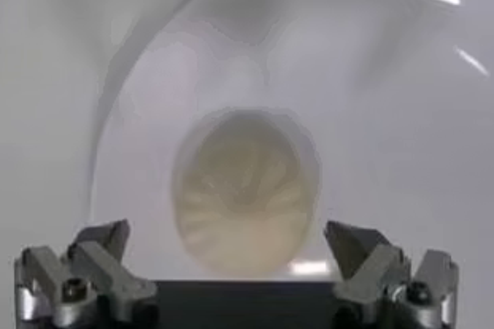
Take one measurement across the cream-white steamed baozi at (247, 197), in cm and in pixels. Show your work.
Actual size ≈ 9.1 cm
Opposite edges: (191, 254), (297, 147)
Size in the image = √((297 - 191)² + (254 - 147)²) = 151 px
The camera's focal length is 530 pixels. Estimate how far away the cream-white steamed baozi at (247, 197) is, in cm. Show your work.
Depth = focal length × actual size / size in the image = 530 × 9.1 / 151 = 31.9 cm
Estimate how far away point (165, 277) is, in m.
0.313
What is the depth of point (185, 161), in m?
0.317
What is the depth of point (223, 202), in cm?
30.7
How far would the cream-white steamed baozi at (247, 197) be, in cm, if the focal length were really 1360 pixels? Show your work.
Depth = focal length × actual size / size in the image = 1360 × 9.1 / 151 = 82.0 cm
